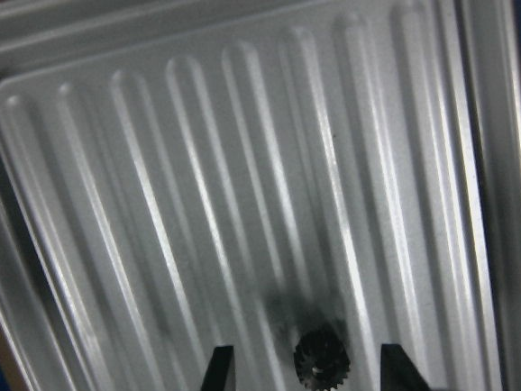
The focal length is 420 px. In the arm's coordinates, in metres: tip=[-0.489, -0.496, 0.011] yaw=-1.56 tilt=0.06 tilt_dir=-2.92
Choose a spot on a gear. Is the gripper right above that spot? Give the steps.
Gear: pixel (321, 358)
Going straight down, the gripper lands at: (305, 362)
Error right in the image ≈ 0.006 m
Error up in the image ≈ 0.001 m
Image right, in the arm's axes = (cos(yaw), sin(yaw)) = (cos(-1.56), sin(-1.56)) = (0.011, -1.000)
Image up, in the arm's axes = (-sin(yaw), cos(yaw)) = (1.000, 0.011)
Move = error right · image right + error up · image up = 0.006 · (0.011, -1.000) + 0.001 · (1.000, 0.011) = (0.001, -0.006) m
New position = tip + move = (-0.489, -0.496) + (0.001, -0.006) = (-0.488, -0.502) m
Length of the move = √(0.001² + (-0.006)²) = 0.006 m
Lined up (within 0.02 m)? 0.006 < 0.02, so yes
